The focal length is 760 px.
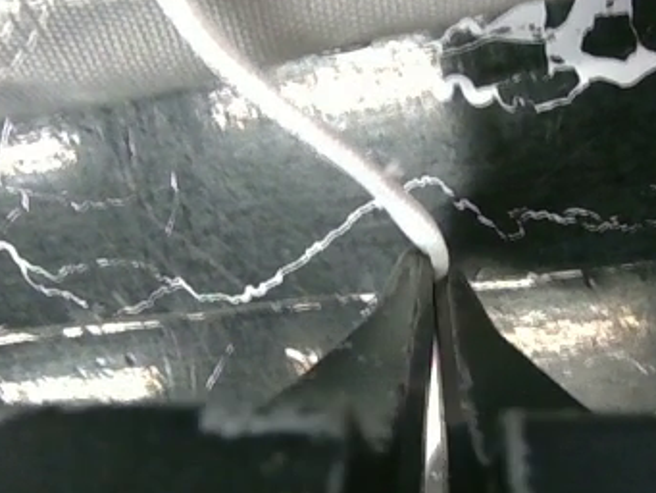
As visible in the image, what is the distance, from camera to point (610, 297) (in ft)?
0.509

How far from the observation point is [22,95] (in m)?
0.111

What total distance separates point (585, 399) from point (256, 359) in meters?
0.119

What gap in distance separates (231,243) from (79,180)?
0.039m

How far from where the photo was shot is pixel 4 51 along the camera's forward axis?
101mm

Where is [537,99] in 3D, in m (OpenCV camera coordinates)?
(0.042, -0.029, 0.145)

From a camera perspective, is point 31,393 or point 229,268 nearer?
point 229,268

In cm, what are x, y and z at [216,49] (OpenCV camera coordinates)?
(-1.4, -2.5, 9.8)

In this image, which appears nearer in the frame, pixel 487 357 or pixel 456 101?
pixel 487 357

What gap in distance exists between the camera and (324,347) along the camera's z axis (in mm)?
183

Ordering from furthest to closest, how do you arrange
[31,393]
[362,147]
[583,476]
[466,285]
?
[31,393] → [362,147] → [466,285] → [583,476]

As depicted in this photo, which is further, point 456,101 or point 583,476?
point 456,101

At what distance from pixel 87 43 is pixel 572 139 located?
0.300ft

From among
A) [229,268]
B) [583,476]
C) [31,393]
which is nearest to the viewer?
[583,476]

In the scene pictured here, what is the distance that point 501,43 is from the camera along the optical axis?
0.469ft

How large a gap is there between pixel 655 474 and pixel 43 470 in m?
0.027

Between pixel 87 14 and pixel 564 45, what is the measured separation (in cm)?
8.7

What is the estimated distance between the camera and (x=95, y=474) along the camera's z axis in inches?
1.40

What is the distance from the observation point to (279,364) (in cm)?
18.8

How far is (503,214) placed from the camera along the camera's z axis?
0.156 m

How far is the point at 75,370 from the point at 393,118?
0.110m

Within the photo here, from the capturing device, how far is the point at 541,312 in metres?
0.162

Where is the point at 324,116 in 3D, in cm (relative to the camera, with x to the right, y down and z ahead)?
(-0.1, -2.8, 16.1)
